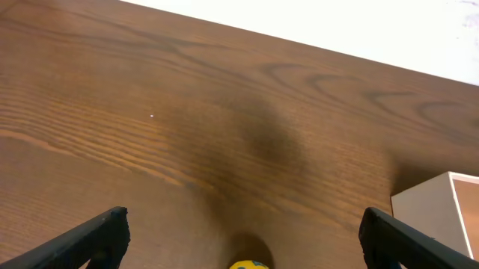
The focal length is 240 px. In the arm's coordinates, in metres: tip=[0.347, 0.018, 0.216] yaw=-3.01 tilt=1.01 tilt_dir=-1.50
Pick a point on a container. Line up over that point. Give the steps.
Container: at (441, 205)
Where the gripper would land: (220, 262)
Gap right in the picture ≈ 0.240 m
Gap up in the picture ≈ 0.054 m
Picture right, in the arm's axes = (cos(yaw), sin(yaw)) = (cos(-3.01), sin(-3.01)) = (-0.991, -0.131)
Picture up, in the arm's axes = (-sin(yaw), cos(yaw)) = (0.131, -0.991)
Move = gap right × picture right + gap up × picture up = 0.240 × (-0.991, -0.131) + 0.054 × (0.131, -0.991) = (-0.231, -0.085) m
Target = tip + move = (0.347, 0.018) + (-0.231, -0.085) = (0.116, -0.067) m
Length of the move = √((-0.231)² + (-0.085)²) = 0.246 m
Already lined up (within 0.02 m)? 0.246 ≥ 0.02, so no
